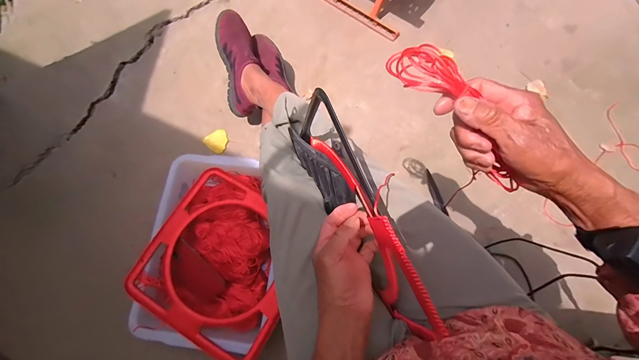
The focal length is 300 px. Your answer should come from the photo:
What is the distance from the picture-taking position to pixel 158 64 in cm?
93.9

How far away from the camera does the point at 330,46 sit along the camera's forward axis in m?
0.955

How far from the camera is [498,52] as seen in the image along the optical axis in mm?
922

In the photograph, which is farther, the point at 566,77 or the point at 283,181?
the point at 566,77

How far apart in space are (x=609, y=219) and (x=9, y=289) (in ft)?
4.166

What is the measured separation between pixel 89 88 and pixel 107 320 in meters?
0.718

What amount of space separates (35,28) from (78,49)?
0.216 meters

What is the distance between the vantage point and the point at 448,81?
273mm

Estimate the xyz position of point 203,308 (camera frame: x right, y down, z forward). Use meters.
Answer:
(-0.271, 0.300, 0.698)

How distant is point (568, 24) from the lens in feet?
3.134

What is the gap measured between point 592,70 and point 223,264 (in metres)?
1.188

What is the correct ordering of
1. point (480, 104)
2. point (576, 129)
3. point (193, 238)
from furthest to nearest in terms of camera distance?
1. point (576, 129)
2. point (193, 238)
3. point (480, 104)

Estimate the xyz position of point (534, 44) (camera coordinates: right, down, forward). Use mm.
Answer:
(663, -417, 923)

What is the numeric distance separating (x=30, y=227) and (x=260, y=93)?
857 millimetres

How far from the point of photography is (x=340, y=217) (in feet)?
1.255

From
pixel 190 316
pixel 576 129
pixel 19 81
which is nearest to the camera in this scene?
pixel 190 316

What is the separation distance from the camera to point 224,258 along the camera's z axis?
0.690m

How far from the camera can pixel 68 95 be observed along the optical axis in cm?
92.0

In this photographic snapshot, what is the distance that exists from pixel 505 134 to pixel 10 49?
1443mm

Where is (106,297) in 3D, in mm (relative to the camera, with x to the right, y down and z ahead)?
(-695, 383, 977)

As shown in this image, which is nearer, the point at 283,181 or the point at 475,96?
the point at 475,96

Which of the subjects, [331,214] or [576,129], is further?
[576,129]

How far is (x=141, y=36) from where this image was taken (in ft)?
3.177
